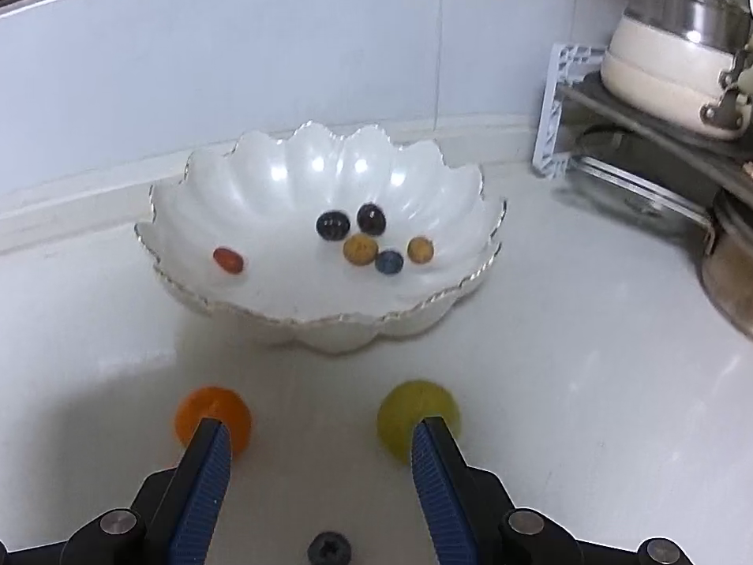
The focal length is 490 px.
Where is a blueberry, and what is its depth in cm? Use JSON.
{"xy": [329, 551], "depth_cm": 22.3}
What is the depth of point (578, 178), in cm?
54.1
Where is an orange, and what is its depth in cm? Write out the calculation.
Position in the image: (211, 402)
Edges: (176, 411), (251, 426)
Apparent size = sqrt((251 - 176)**2 + (426 - 411)**2) = 76 px
Real size ~ 4.4 cm
Depth = focal length * real size / apparent size = 490 * 4.4 / 76 = 28.4 cm
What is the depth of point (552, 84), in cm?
44.6
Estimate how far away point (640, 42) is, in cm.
34.0
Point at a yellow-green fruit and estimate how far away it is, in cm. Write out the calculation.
Position in the image: (417, 398)
Edges: (378, 436), (454, 398)
Apparent size = sqrt((454 - 378)**2 + (436 - 398)**2) = 85 px
Real size ~ 4.7 cm
Depth = focal length * real size / apparent size = 490 * 4.7 / 85 = 27.1 cm
